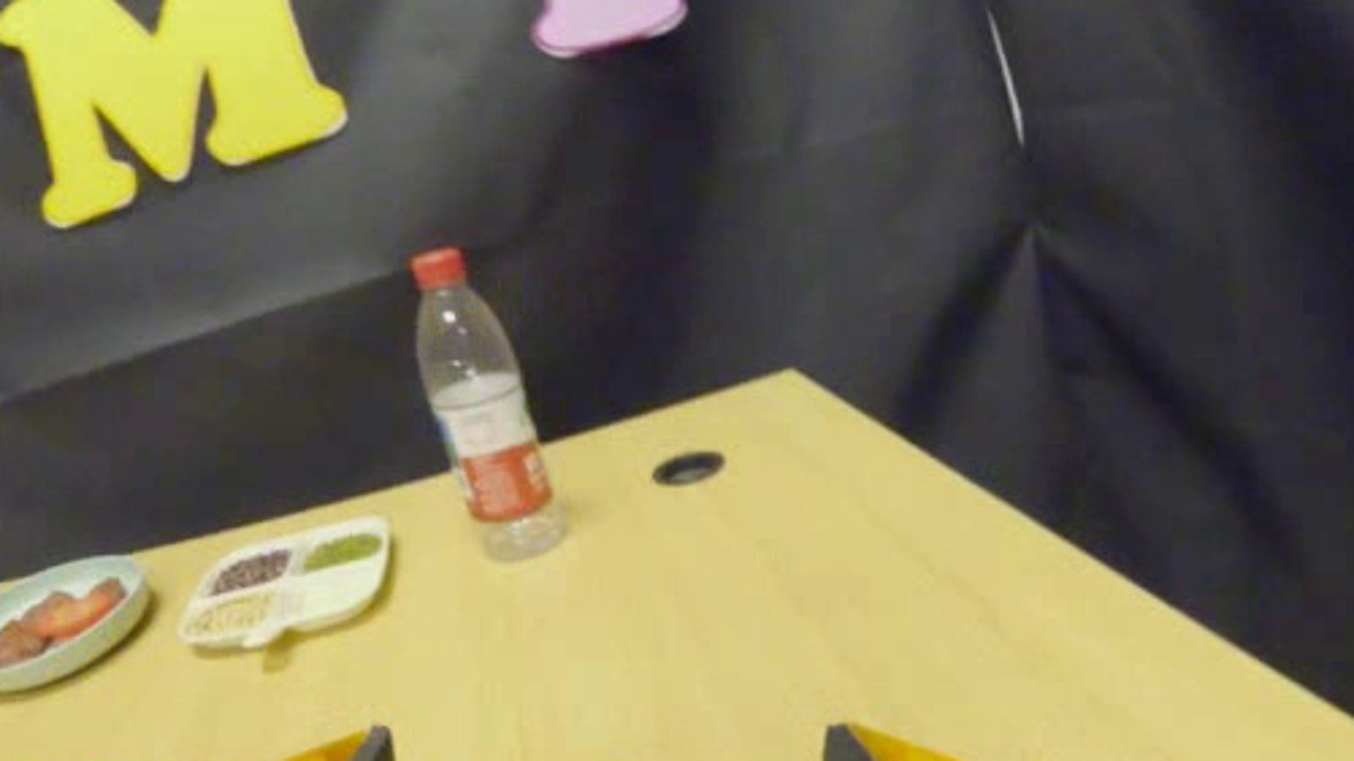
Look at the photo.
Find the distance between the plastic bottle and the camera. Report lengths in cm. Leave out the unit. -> 56.1
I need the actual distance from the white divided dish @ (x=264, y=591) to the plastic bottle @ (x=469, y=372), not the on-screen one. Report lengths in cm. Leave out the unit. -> 24.7
